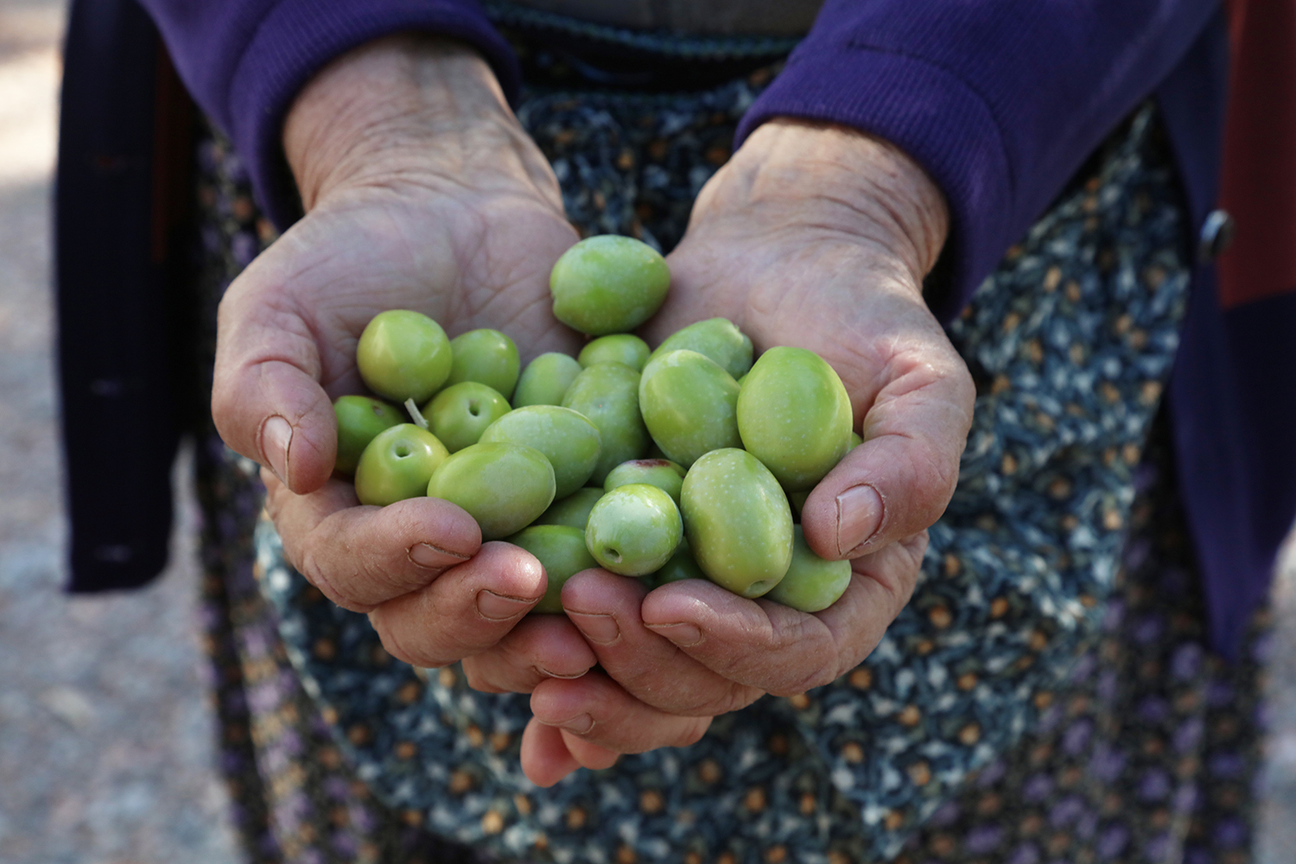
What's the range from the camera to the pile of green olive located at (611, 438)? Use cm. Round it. 39 centimetres.
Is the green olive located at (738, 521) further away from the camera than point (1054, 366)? No.
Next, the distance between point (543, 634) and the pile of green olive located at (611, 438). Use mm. 61 millimetres.
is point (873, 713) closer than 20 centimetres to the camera No.
